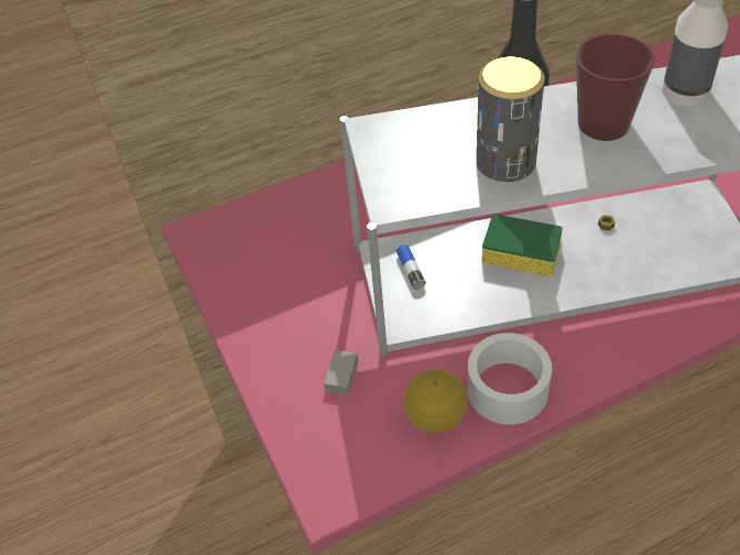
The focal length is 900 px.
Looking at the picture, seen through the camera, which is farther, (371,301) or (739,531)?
(739,531)

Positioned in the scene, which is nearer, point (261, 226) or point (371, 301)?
point (371, 301)

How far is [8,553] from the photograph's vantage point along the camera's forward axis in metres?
1.975

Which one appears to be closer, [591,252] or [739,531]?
[591,252]

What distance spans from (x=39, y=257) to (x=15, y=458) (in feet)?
2.085

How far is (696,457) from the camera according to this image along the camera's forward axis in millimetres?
2000

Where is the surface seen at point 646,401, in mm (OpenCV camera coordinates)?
(657, 294, 2104)

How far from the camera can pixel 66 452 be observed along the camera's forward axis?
2.128 metres

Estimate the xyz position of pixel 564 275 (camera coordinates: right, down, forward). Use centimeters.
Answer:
(25.2, -0.2, 115.7)

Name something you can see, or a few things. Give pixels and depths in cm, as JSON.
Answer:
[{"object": "battery", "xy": [411, 267], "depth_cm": 116.0}, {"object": "cup", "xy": [610, 97], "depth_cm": 94.7}, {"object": "block", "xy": [340, 372], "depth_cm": 108.0}]

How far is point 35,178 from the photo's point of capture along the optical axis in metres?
2.747

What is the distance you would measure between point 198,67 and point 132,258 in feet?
4.078

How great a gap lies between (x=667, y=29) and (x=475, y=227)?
829 mm

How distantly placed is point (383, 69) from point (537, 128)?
643 mm

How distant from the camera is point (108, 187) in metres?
2.702

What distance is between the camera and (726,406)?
2078 mm

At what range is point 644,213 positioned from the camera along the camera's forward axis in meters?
1.219

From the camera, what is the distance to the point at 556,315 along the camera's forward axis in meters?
1.124
